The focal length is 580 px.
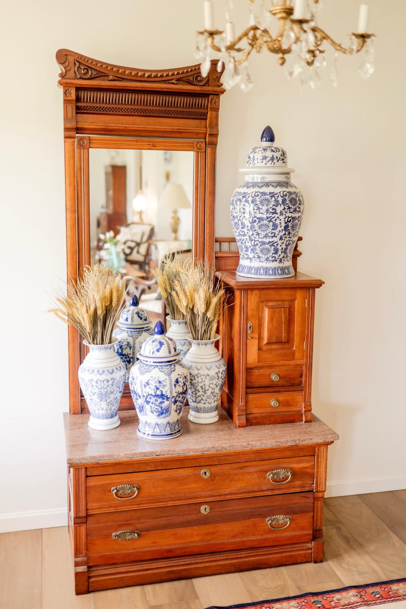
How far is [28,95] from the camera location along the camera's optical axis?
94.3 inches

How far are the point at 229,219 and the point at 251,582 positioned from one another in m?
1.56

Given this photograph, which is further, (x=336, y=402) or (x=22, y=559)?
(x=336, y=402)

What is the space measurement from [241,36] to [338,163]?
4.85 feet

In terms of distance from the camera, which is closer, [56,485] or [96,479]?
[96,479]

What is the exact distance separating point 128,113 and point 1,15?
62 centimetres

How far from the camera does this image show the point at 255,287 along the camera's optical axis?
235 centimetres

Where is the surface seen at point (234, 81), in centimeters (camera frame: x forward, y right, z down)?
(132, 7, -51)

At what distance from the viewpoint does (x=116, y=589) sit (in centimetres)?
229

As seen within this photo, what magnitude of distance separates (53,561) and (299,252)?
5.71 ft

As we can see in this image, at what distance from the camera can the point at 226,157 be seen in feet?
8.65

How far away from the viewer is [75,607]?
7.16ft

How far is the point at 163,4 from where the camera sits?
2.46 meters

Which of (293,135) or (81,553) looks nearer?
(81,553)

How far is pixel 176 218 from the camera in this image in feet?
8.39

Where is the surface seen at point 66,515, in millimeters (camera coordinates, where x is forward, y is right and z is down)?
(2738, -644, 995)

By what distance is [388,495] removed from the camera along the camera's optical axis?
3096 mm

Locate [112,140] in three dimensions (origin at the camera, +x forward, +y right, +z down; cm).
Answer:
(246, -38, -70)

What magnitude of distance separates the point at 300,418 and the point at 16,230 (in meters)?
1.47

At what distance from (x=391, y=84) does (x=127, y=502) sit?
2.24 m

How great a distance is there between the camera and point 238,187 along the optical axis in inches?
98.0
